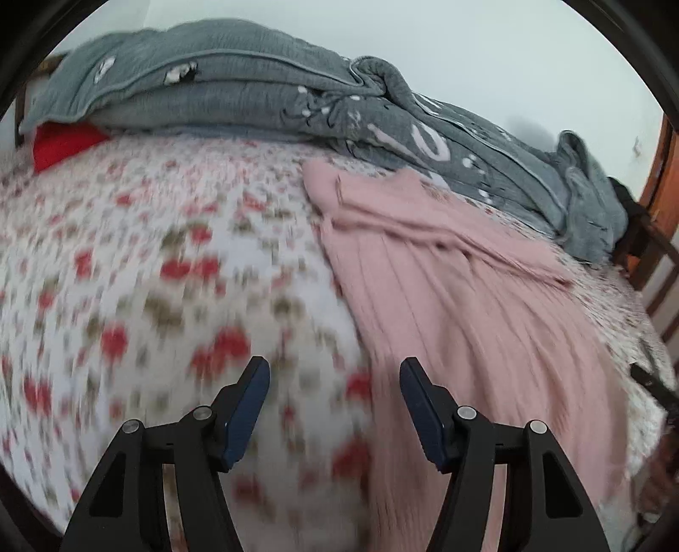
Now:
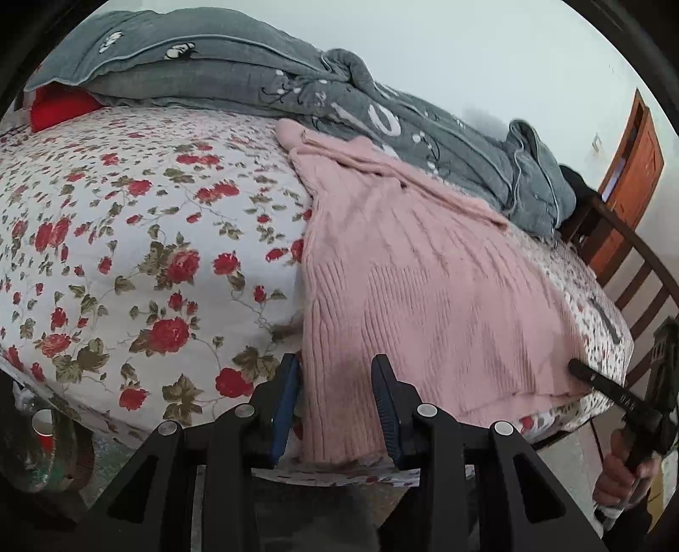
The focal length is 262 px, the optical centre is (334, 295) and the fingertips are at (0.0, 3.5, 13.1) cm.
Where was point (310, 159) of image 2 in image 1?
[348, 235]
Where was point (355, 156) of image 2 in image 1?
[407, 219]
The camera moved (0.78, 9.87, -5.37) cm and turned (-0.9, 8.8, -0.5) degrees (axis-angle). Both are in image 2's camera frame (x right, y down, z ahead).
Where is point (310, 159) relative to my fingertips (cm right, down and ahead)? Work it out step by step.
Same point in image 1: (348, 235)
Lens distortion: too large to triangulate
Estimated depth ~ 25.9 cm
Right of the camera ~ -2.6 cm
Down from the camera ~ -15.0 cm
Offset = (right, down, depth) - fingertips = (-2.6, -15.0, 25.9) - (0.0, 3.5, 13.1) = (-2.6, -18.5, 12.8) cm
Between the fingers? no
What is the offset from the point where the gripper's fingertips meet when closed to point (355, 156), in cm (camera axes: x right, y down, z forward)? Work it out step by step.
Same point in image 1: (407, 219)
Lens distortion: too large to triangulate
Estimated depth ~ 28.8 cm
Right of the camera ~ 2.6 cm
Down from the camera ~ -17.1 cm
Offset = (right, down, depth) - fingertips = (2.6, -17.1, 28.8) - (0.0, 3.5, 13.1) = (2.6, -20.6, 15.7) cm
Between the fingers? no
